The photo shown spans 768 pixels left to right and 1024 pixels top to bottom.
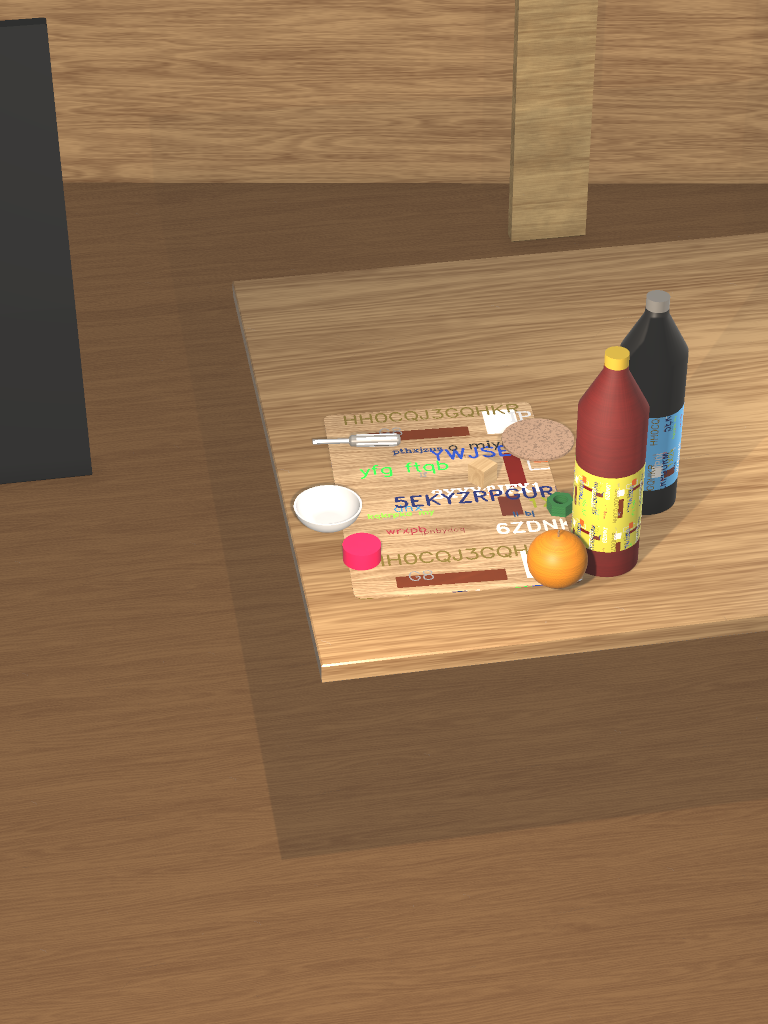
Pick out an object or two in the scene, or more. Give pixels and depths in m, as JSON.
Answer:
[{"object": "screwdriver", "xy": [364, 440], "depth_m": 3.090}, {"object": "coaster", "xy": [537, 440], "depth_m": 3.104}]

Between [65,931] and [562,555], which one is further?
[65,931]

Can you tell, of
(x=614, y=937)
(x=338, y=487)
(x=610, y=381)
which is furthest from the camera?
(x=614, y=937)

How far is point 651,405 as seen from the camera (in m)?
2.868

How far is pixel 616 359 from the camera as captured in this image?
8.858 feet

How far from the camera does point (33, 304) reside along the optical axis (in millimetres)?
4360

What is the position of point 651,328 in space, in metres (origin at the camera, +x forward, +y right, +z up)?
(2.827, 0.339, 0.232)

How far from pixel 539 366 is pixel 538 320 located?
0.423ft

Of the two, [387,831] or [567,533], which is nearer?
[567,533]

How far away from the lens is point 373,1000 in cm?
347.5

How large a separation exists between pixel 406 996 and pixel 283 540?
3.959ft

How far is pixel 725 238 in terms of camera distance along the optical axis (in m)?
3.571

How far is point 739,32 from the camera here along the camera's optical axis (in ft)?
17.692

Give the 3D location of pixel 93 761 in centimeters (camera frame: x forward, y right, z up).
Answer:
(392.0, -51.0, -43.8)

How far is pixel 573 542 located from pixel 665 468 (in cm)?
20.4

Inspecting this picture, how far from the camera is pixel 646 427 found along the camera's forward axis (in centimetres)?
275.5

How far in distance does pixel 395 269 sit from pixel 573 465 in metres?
0.588

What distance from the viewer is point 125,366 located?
495.8cm
